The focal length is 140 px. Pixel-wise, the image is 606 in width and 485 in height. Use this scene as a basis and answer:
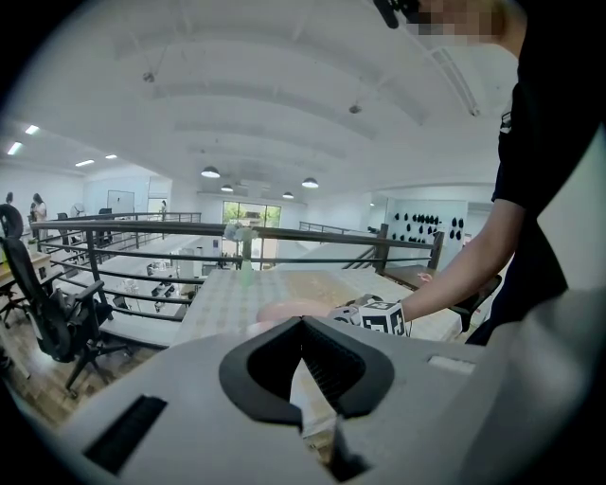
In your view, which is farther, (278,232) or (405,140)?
(405,140)

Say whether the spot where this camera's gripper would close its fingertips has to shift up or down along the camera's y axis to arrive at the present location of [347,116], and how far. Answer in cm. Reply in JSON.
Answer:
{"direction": "up", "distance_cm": 281.2}

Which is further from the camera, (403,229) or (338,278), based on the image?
(403,229)

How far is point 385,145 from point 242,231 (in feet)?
12.94

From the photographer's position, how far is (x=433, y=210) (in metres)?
3.16

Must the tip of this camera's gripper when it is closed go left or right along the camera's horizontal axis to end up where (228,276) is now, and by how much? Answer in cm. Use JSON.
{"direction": "left", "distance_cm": 41.8}

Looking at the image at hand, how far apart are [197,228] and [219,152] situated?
4.38 meters

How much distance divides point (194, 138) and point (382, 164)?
506.3cm

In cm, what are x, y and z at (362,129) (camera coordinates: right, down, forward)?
(140.8, -272.8, 271.6)

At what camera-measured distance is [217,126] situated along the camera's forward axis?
2.63m

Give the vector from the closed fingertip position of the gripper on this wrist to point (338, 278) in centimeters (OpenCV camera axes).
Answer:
(23.0, 17.1, 81.3)

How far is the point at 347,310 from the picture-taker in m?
0.30

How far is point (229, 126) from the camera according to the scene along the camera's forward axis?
8.919 feet

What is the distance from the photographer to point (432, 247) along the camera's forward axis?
73.65 inches

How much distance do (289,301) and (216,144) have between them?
4.80m

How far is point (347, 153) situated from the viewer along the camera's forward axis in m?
3.76

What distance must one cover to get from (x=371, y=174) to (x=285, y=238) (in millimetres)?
3599

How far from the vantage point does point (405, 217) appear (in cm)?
390.5

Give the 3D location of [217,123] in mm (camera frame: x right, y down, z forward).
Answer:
(-2062, -2926, 2550)

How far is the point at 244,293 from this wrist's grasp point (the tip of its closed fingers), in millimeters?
586

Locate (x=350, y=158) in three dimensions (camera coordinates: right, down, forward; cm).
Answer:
(144.9, -258.2, 382.5)

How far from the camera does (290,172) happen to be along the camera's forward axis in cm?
489.7

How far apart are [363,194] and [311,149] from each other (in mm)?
1990

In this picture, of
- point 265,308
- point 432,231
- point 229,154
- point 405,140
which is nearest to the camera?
point 265,308

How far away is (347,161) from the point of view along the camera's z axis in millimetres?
3954

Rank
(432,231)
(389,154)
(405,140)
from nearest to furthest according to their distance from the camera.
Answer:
1. (405,140)
2. (389,154)
3. (432,231)

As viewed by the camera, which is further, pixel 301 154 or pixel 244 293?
pixel 301 154
